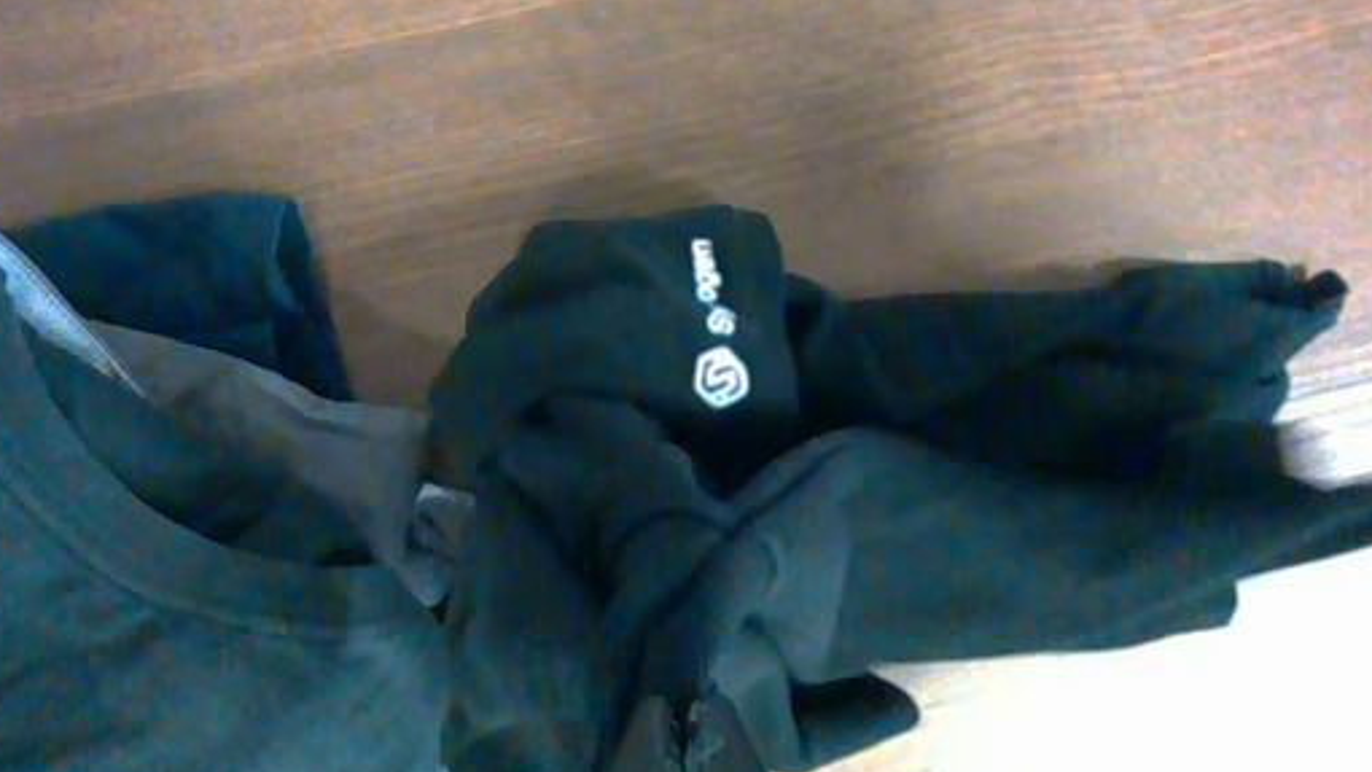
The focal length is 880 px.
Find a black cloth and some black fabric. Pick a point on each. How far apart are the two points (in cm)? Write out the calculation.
Black cloth: at (980, 482), depth ~ 35.0 cm
Black fabric: at (186, 267), depth ~ 34.0 cm
Offset across the image ~ 32.5 cm
Depth offset = 35.0 - 34.0 = 1.0 cm
Total distance = sqrt(offset across the image**2 + depth offset**2) = sqrt(32.5**2 + 1.0**2) = 32.5 cm
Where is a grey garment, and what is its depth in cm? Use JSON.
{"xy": [138, 700], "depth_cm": 24.8}
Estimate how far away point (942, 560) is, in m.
0.348
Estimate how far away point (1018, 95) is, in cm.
38.9
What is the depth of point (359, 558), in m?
0.303
